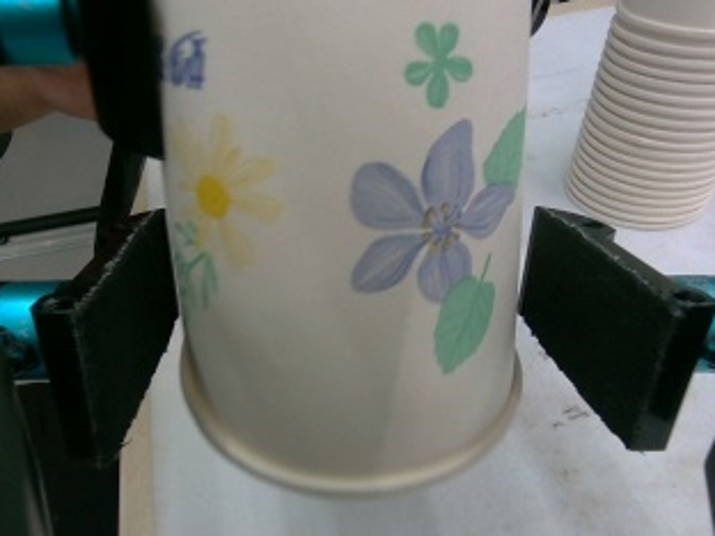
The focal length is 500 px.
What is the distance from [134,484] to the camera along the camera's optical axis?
0.179 metres

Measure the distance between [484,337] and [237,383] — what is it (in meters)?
0.043

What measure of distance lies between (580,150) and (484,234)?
9.57 inches

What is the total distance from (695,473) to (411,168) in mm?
177

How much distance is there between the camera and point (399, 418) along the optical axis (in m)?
0.091

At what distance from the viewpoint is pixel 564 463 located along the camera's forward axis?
0.185m

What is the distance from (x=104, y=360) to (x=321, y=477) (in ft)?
0.144

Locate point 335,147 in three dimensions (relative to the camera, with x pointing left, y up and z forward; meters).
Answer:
(0.003, 0.016, 0.068)

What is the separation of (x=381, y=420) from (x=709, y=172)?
0.835 ft

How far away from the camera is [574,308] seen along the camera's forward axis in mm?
100

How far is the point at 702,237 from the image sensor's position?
0.275 m

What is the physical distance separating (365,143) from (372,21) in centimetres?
1.5

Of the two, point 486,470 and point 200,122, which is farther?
point 486,470

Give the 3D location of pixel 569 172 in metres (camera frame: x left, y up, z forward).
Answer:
(-0.123, 0.056, 0.305)

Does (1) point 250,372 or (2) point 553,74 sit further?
(2) point 553,74

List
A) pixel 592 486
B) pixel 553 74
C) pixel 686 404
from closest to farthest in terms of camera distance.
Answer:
pixel 592 486 → pixel 686 404 → pixel 553 74

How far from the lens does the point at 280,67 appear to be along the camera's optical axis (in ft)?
0.230

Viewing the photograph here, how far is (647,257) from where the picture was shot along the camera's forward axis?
0.868 feet

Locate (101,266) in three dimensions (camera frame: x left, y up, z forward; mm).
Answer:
(43, 0, 80)

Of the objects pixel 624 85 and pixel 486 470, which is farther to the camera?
pixel 624 85

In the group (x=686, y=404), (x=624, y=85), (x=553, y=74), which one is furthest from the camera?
(x=553, y=74)

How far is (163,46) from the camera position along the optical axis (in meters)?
0.078

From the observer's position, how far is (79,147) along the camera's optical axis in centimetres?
157.3
